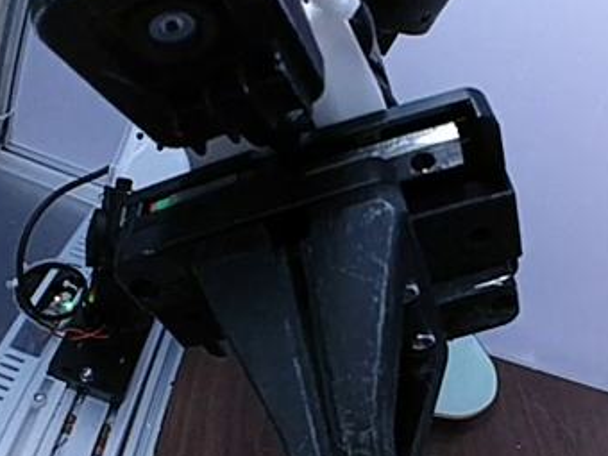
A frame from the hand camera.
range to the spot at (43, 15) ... 7.8 cm
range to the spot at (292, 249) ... 13.2 cm
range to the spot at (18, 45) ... 63.8 cm
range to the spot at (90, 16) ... 8.1 cm
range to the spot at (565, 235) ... 72.5 cm
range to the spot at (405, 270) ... 12.5 cm
